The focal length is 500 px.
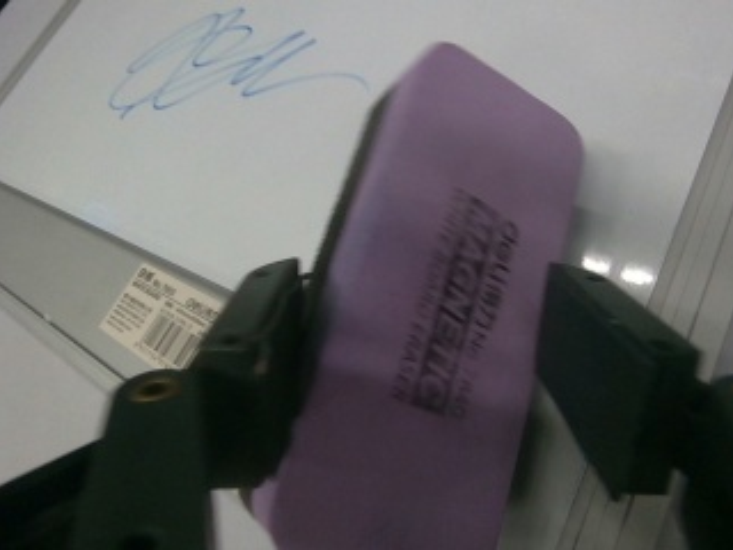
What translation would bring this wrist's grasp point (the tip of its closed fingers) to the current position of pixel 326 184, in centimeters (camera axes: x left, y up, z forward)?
(2.6, 4.3, 7.9)

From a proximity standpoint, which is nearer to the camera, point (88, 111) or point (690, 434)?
point (690, 434)

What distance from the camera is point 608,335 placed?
7.5 centimetres

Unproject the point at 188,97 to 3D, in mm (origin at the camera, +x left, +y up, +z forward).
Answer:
(91, 91, 255)

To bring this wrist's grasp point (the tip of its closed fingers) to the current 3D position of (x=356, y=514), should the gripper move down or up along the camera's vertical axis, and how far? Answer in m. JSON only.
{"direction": "down", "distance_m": 0.032}

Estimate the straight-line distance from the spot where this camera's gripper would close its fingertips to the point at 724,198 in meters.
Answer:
0.090

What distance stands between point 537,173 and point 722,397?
2.43 inches

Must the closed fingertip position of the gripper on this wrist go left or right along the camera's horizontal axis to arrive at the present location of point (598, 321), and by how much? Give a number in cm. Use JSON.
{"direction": "right", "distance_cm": 2.7}

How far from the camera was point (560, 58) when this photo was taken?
0.558 feet

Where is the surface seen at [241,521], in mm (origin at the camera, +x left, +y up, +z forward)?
(36, -71, 142)

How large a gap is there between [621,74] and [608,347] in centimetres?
12.0

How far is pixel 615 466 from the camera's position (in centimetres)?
7.4

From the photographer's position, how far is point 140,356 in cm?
18.1

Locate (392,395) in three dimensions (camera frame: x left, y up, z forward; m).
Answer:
(-0.005, -0.021, 0.087)

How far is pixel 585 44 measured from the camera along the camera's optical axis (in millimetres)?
168

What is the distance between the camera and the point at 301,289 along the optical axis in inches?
3.64

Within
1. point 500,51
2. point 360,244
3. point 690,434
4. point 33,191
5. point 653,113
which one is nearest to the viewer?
point 690,434

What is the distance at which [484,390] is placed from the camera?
0.094m

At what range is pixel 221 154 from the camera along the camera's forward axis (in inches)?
8.87

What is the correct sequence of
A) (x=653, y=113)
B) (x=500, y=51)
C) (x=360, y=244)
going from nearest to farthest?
(x=360, y=244) < (x=653, y=113) < (x=500, y=51)

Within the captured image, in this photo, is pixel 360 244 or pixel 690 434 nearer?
pixel 690 434

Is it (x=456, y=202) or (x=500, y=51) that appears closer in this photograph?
(x=456, y=202)

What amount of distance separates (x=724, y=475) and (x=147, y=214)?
0.755 feet

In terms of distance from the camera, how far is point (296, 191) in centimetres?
19.6

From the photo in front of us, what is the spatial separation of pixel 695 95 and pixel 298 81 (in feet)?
0.503

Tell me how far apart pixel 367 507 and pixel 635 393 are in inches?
1.83

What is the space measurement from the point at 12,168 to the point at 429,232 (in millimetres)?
320
